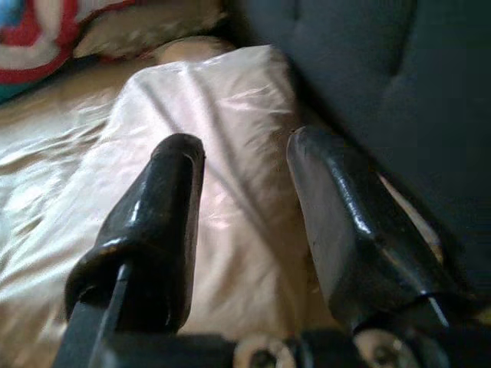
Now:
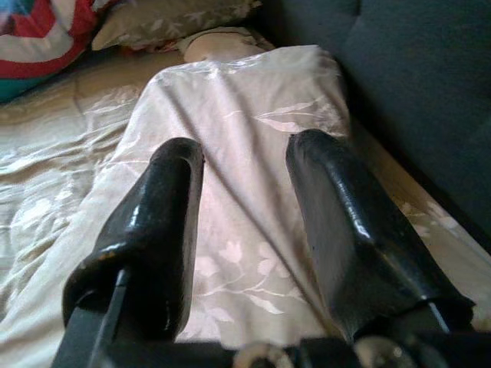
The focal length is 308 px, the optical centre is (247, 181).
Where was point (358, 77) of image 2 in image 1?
[303, 69]
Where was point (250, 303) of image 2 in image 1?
[207, 224]
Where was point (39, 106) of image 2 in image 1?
[27, 109]
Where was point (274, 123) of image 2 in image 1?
[232, 106]
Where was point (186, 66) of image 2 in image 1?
[160, 66]
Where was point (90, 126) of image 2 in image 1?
[75, 123]
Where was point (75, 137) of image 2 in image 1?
[62, 133]
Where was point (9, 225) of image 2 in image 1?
[4, 208]
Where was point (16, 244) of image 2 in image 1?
[11, 222]
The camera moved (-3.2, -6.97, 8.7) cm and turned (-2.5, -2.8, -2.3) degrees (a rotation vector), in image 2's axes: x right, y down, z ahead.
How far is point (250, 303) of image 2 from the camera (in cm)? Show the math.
In image 1: (207, 224)
Lens distortion: small
Without the rotation = (207, 224) rotated by (2.5, 2.8, 2.3) degrees = (221, 209)
Parallax in y = 209 - 303 = -94 px
Pixels from centre = 209 - 181 = 28 px
Depth = (focal length · move down - pixels from centre · move ahead) / parallax = (308 · (-6.97) - 28 · 8.7) / (-94) = (-2146.76 - 243.6) / (-94) = -2390.36 / (-94) = 25.4 cm
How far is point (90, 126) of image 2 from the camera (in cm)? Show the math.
In image 1: (75, 123)
Lens distortion: small
Without the rotation = (75, 123) rotated by (2.5, 2.8, 2.3) degrees = (95, 104)
Parallax in y = 104 - 126 = -22 px
Pixels from centre = 104 - 181 = -77 px
Depth = (focal length · move down - pixels from centre · move ahead) / parallax = (308 · (-6.97) - (-77) · 8.7) / (-22) = (-2146.76 - (-669.9)) / (-22) = -1476.86 / (-22) = 67.1 cm
